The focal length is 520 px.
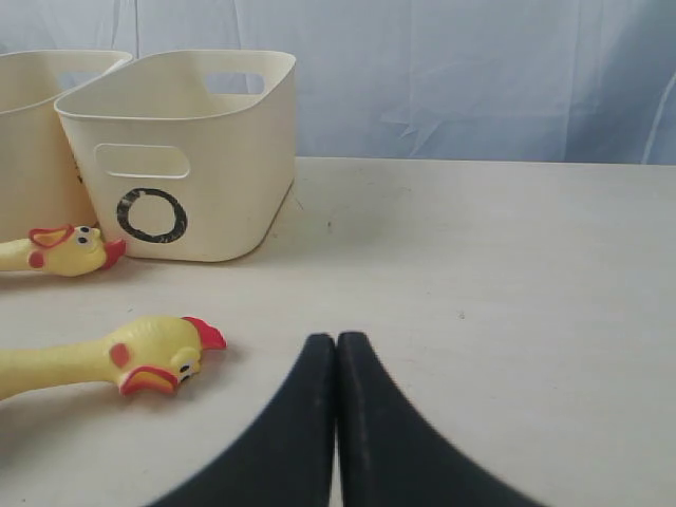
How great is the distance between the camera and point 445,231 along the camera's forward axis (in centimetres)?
52.8

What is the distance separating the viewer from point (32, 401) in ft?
1.162

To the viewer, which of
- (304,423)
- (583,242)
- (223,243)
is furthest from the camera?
(583,242)

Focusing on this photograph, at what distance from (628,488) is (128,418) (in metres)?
0.302

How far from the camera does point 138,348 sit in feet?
1.137

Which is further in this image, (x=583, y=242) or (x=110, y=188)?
(x=583, y=242)

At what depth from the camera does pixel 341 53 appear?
29.54 inches

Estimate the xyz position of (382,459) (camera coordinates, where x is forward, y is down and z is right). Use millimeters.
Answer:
(69, 30, 6)

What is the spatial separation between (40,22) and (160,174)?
54.8 centimetres

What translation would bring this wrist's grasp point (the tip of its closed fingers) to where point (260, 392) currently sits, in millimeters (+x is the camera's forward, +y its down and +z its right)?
(236, 78, -52)

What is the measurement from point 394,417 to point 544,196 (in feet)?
1.830

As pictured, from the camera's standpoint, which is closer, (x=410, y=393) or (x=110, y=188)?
(x=410, y=393)

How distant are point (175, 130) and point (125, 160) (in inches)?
2.53

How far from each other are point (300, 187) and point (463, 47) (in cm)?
30.8

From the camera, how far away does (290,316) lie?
42.2 cm

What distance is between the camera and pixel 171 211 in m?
0.453

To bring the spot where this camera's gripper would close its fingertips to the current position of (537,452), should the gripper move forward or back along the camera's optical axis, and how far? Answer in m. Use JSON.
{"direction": "forward", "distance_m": 0.192}

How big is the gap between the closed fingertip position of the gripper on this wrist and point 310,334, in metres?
0.286

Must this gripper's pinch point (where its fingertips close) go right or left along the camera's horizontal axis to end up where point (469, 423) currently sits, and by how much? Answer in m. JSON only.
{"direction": "right", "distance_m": 0.084}

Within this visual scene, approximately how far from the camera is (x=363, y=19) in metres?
0.721

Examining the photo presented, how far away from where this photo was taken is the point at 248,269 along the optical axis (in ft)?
1.573

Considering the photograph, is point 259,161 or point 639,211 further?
point 639,211

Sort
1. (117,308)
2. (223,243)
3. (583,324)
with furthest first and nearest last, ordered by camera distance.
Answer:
(223,243), (117,308), (583,324)

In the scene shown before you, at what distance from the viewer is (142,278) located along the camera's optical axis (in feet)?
1.548

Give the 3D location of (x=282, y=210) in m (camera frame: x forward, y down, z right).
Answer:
(0.576, -0.023, -0.060)

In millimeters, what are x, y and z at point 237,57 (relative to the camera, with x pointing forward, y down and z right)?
(603, -201, -115)

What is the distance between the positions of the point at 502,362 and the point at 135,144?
324mm
